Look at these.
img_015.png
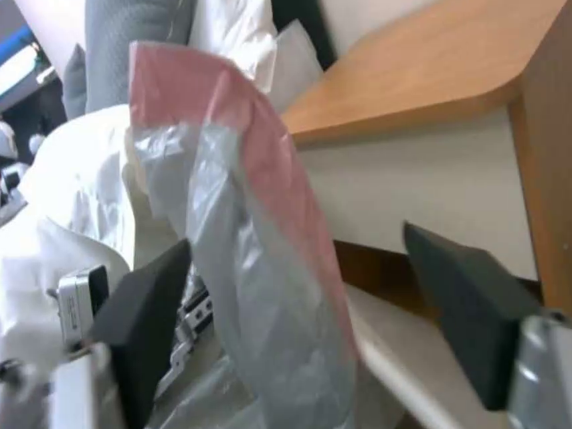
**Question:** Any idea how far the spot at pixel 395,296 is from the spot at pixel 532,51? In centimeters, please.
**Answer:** 49.2cm.

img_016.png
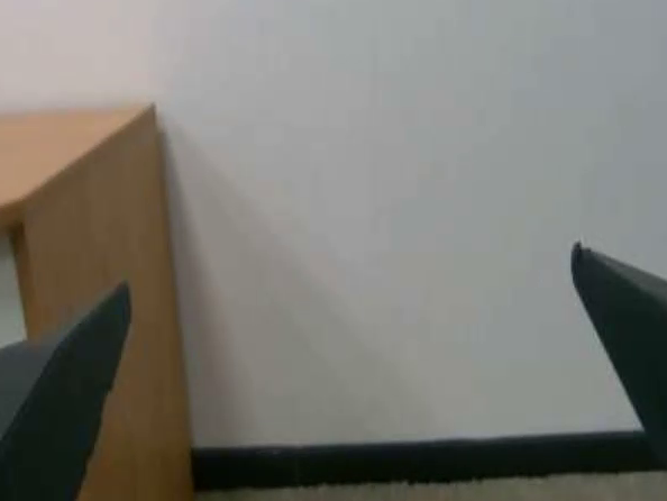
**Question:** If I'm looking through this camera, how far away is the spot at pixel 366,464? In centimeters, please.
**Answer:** 83.0cm.

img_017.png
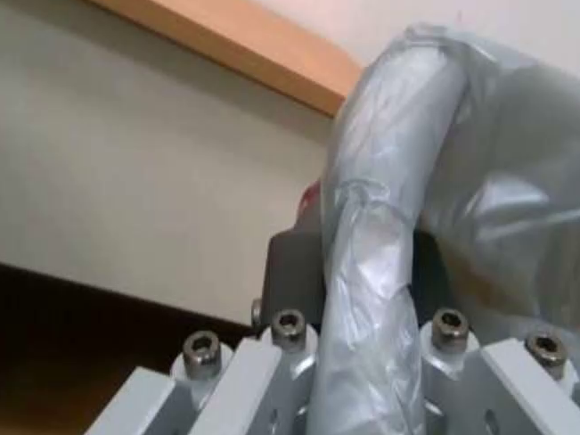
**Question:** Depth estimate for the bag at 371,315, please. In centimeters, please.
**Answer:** 9.2cm.

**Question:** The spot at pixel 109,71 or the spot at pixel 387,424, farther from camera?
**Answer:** The spot at pixel 109,71.

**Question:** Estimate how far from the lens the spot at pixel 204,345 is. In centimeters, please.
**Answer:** 9.6cm.

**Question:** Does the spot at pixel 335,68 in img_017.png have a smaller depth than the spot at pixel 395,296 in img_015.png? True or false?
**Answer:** True.

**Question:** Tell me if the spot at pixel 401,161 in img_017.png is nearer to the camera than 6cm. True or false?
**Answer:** False.

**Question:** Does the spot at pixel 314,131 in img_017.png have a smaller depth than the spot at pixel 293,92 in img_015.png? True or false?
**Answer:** True.

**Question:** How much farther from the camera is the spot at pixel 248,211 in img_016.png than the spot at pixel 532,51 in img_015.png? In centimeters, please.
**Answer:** 45.9cm.

